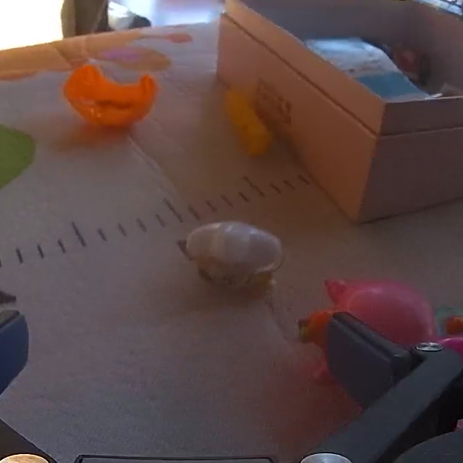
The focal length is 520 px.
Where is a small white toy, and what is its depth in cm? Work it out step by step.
Location: (231, 251)
Edges: (185, 254), (281, 254)
Span in pixels = 281 − 185 = 96 px
Real span ≈ 4.1 cm
Distance from the camera = focal length × real span ÷ span in pixels = 520 × 4.1 ÷ 96 = 22.2 cm
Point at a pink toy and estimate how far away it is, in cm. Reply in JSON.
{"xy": [385, 310], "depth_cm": 16.2}
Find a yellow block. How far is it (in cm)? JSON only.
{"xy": [247, 124], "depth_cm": 31.1}
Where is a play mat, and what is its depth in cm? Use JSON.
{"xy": [103, 358], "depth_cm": 18.2}
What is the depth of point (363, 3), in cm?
39.8
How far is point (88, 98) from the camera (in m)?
0.315
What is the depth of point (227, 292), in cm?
21.3
